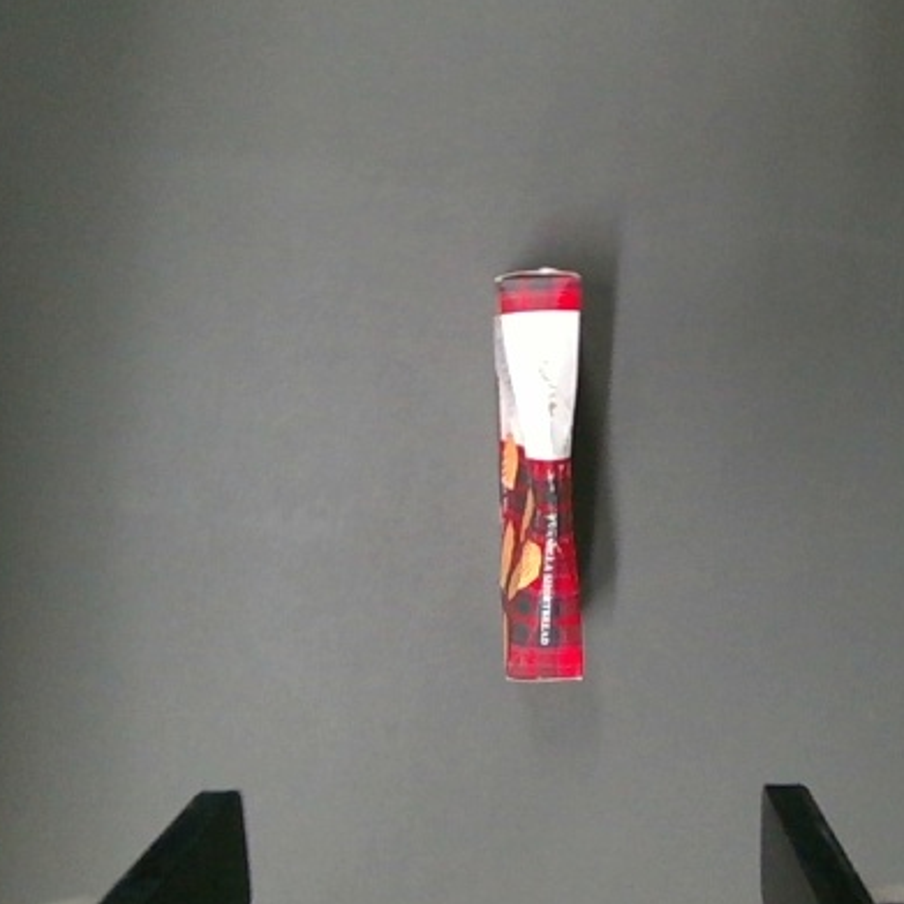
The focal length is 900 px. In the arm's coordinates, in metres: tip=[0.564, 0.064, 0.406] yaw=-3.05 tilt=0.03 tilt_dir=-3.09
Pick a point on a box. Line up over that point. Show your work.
Box: at (539, 500)
Where the gripper would land: (521, 511)
Error right in the image ≈ 0.009 m
Error up in the image ≈ 0.009 m
Image right, in the arm's axes = (cos(yaw), sin(yaw)) = (cos(-3.05), sin(-3.05)) = (-0.996, -0.091)
Image up, in the arm's axes = (-sin(yaw), cos(yaw)) = (0.091, -0.996)
Move = error right × image right + error up × image up = 0.009 × (-0.996, -0.091) + 0.009 × (0.091, -0.996) = (-0.008, -0.010) m
Goal = tip + move = (0.564, 0.064) + (-0.008, -0.010) = (0.556, 0.054) m
Length of the move = √((-0.008)² + (-0.010)²) = 0.013 m
Lined up already (within 0.02 m)? 0.013 < 0.02, so yes
